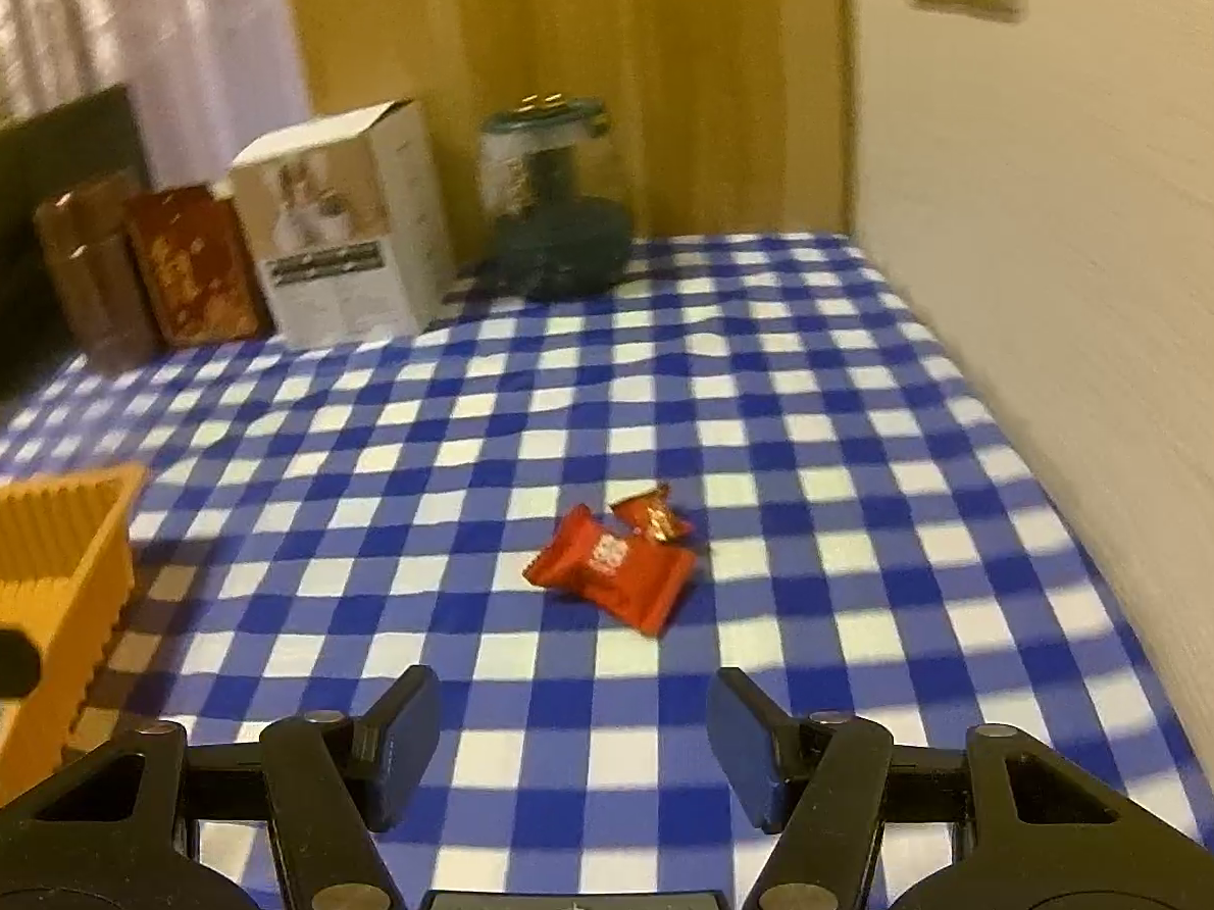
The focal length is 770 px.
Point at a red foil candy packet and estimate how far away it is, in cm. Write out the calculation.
Position in the image: (635, 578)
Endpoints: (552, 541), (678, 597)
Size in the image = √((678 - 552)² + (597 - 541)²) = 138 px
True size ≈ 6.4 cm
Depth = focal length × true size / size in the image = 770 × 6.4 / 138 = 35.7 cm
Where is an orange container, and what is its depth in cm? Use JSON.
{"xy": [40, 556], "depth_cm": 41.9}
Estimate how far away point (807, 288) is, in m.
0.603
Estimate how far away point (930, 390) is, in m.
0.460
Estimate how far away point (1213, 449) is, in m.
0.228
